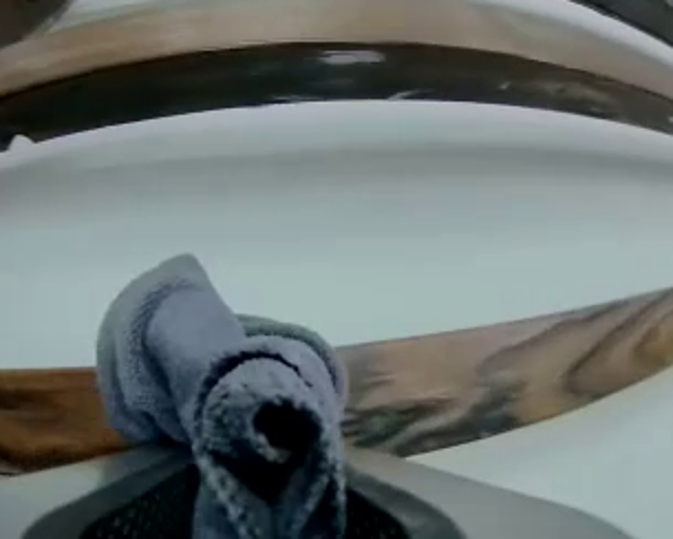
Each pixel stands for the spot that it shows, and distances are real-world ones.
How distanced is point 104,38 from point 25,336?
0.645 ft

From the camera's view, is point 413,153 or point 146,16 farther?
point 413,153

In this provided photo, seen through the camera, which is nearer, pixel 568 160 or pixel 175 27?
pixel 175 27

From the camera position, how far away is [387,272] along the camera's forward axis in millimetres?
228

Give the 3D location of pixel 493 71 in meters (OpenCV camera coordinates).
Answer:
(0.095, -0.113, 0.177)

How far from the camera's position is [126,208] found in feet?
0.659

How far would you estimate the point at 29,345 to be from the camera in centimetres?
16.2

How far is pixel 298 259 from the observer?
0.716 feet

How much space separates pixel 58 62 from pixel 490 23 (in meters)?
0.240

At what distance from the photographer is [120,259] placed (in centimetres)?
19.1

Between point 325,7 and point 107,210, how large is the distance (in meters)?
0.189

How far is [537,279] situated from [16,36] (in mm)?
503

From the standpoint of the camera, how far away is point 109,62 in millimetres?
122

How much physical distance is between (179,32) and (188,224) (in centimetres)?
11.9

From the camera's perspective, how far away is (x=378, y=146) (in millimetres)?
251

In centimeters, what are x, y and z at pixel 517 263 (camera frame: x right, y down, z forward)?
(13.9, -0.5, 25.0)

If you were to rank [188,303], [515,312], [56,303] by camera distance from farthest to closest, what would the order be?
[515,312]
[56,303]
[188,303]

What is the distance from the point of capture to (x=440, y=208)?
0.248m

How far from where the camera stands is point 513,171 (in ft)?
0.890

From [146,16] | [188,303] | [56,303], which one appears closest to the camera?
[188,303]

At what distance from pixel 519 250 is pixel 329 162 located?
160 mm

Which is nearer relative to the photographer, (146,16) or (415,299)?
(146,16)

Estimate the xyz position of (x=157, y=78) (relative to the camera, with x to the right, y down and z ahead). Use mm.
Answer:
(-84, -96, 137)
